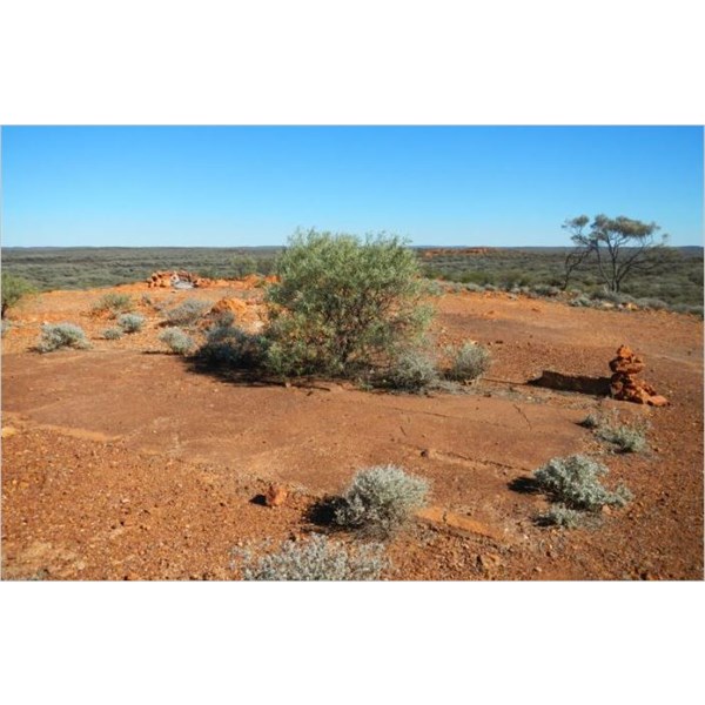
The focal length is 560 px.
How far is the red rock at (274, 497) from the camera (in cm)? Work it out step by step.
Opposite edges: (264, 496), (287, 496)
True size ≈ 17.4 cm
Size in pixels = 287 - 264 = 23 px
Distance = focal length · true size / size in pixels = 560 · 17.4 / 23 = 423.7 cm
